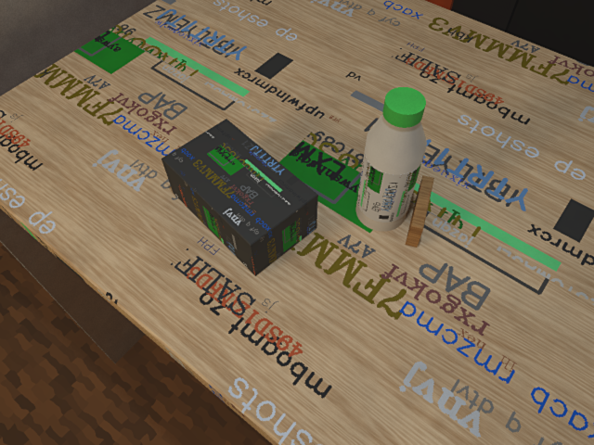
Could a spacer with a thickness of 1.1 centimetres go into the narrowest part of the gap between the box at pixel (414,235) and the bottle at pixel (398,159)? Nope.
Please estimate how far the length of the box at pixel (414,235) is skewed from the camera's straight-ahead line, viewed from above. 19°.
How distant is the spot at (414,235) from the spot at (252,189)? 14.9 centimetres.
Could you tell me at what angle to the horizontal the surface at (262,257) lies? 90°.
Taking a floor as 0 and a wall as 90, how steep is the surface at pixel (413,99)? 0°.
